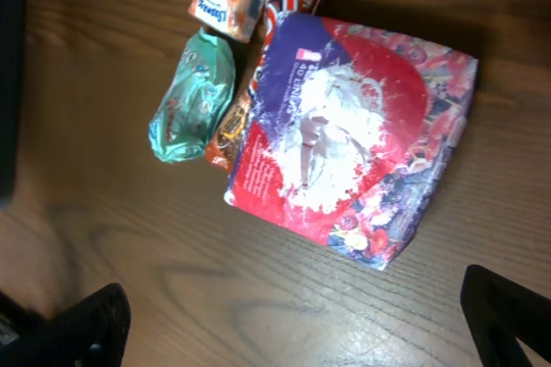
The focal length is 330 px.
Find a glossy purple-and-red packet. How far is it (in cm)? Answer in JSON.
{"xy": [354, 133], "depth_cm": 17.7}
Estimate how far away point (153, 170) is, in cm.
33.3
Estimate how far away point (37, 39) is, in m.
0.402
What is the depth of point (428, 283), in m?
0.225
